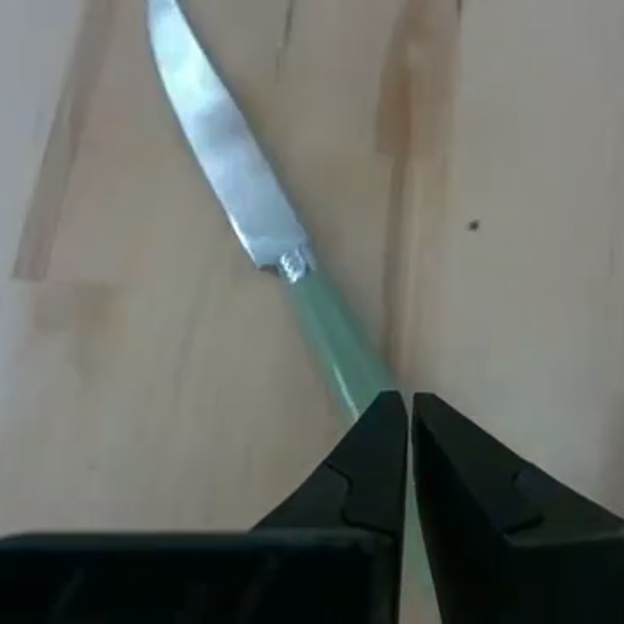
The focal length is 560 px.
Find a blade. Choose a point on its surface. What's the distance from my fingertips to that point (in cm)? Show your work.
Where the fingertips would meet: pixel (408, 415), depth ≈ 11.0 cm
Blade: pixel (210, 118), depth ≈ 17.7 cm
Ahead = object depth − fingertip depth = 17.7 − 11.0 = 6.7 cm
Right of the fingertips ≈ -5.6 cm
Down from the fingertips ≈ -8.2 cm
Total distance = √(ahead² + right² + down²) = √(6.7² + (-5.6)² + (-8.2)²) = 12.0 cm
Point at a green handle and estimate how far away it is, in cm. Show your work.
Position in the image: (357, 373)
Opposite edges: (317, 354), (359, 329)
Span in pixels = √((359 − 317)² + (354 − 329)²) = 49 px
Physical span ≈ 1.3 cm
Distance = focal length × physical span / span in pixels = 560 × 1.3 / 49 = 14.9 cm
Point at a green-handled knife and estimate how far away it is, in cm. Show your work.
Position in the image: (245, 184)
Opposite edges: (231, 221), (282, 192)
Span in pixels = √((282 − 231)² + (221 − 192)²) = 59 px
Physical span ≈ 1.8 cm
Distance = focal length × physical span / span in pixels = 560 × 1.8 / 59 = 17.1 cm
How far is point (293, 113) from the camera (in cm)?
17.6
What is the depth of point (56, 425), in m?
0.161
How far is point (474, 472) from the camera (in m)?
0.071
